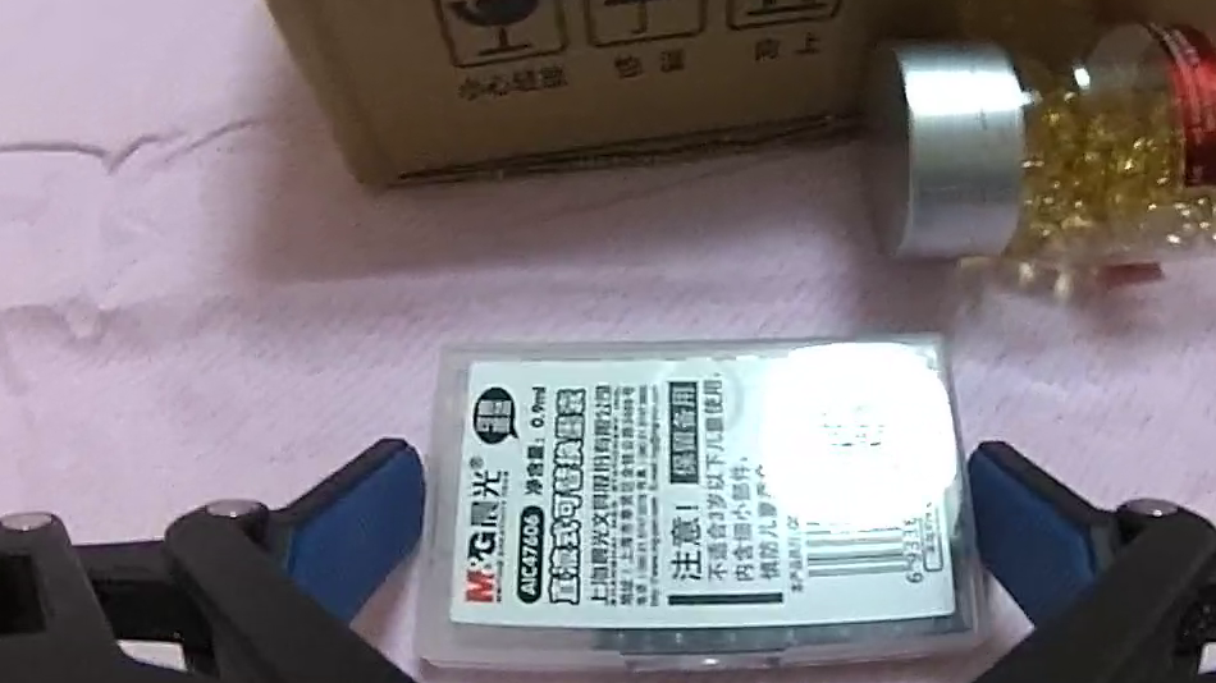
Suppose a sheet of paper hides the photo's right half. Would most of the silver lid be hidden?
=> yes
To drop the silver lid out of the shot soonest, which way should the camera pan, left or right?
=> left
